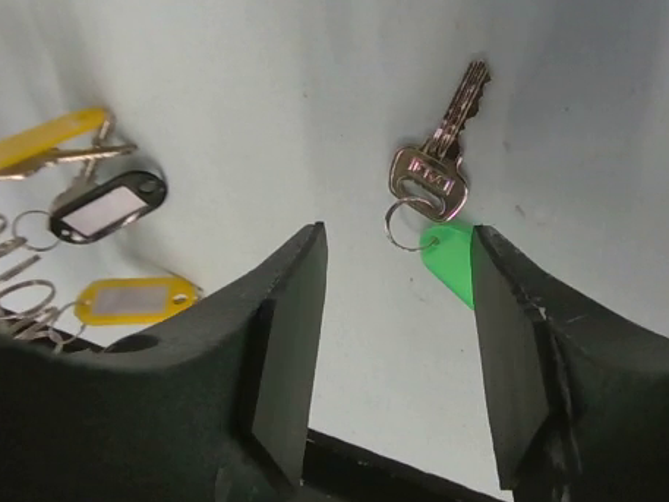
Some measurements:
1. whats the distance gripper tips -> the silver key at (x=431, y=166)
about 31 millimeters
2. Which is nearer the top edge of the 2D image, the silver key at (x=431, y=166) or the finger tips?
the silver key at (x=431, y=166)
